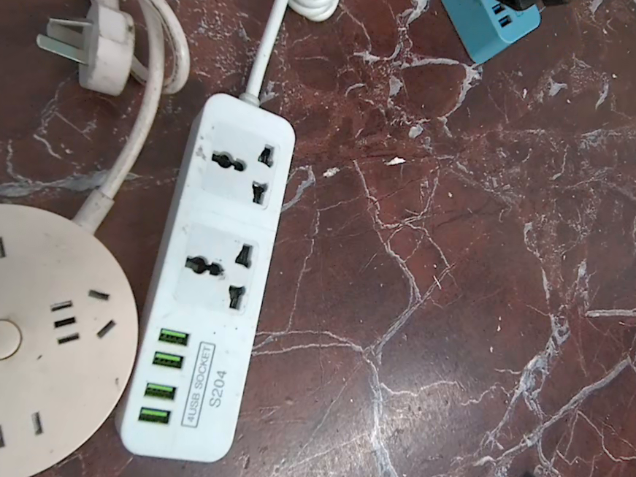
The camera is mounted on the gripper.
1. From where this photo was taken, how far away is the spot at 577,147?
40.5 centimeters.
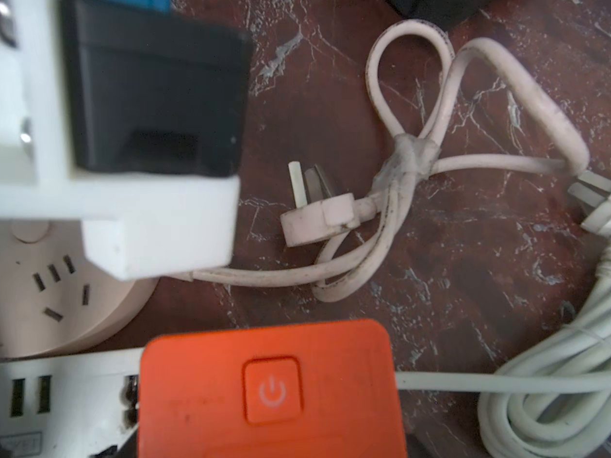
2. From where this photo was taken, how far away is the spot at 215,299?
16.2 centimeters.
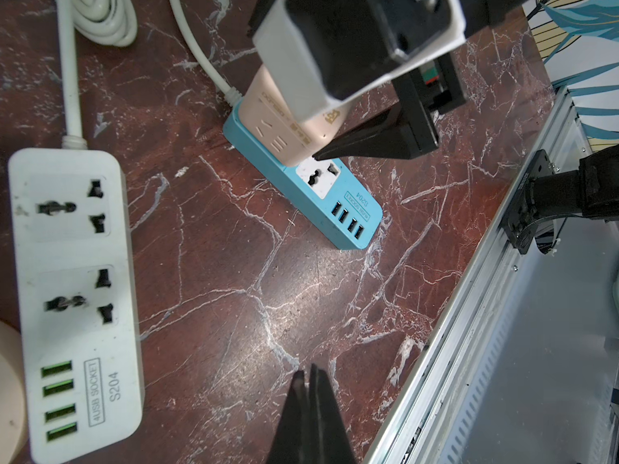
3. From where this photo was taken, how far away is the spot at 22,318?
14.2 centimeters.
